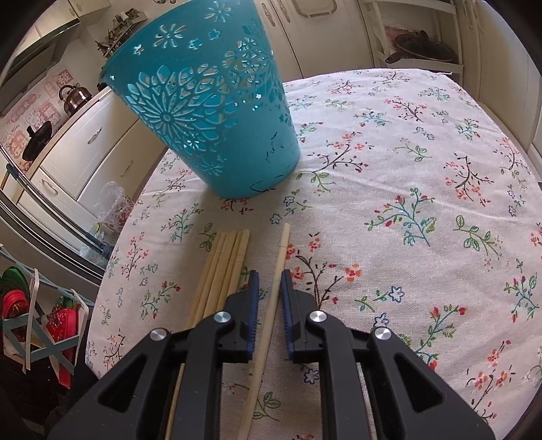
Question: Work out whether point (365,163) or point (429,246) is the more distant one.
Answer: Point (365,163)

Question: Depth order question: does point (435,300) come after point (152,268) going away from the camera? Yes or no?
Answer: No

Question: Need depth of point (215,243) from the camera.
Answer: ~16.7 cm

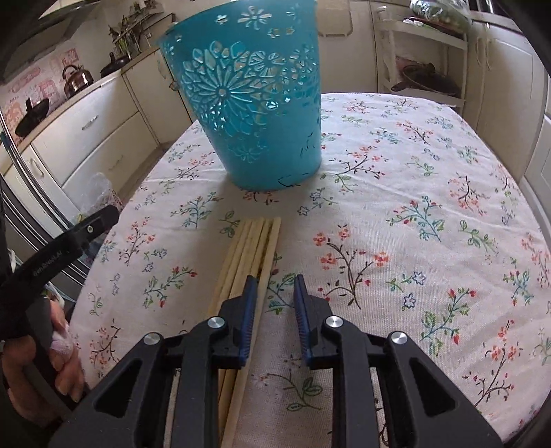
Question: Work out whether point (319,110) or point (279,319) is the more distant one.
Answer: Point (319,110)

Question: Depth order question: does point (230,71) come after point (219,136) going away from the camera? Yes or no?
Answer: No

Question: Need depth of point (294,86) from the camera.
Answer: ~12.0 cm

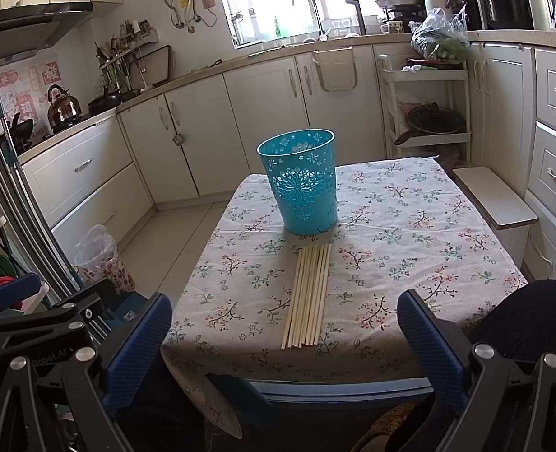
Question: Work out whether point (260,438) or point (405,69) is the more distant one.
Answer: Point (405,69)

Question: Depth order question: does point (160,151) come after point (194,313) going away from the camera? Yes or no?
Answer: Yes

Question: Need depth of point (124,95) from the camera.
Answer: ~165.0 cm

